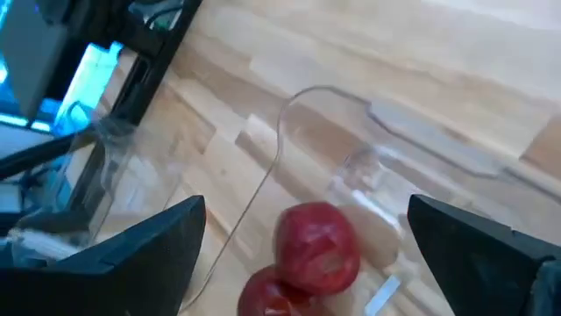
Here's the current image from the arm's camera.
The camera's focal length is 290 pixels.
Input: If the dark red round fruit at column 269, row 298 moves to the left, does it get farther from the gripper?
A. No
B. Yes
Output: B
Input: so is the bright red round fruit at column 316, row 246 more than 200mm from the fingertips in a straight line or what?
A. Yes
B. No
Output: B
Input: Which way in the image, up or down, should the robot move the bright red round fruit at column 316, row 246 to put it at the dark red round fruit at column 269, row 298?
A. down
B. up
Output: A
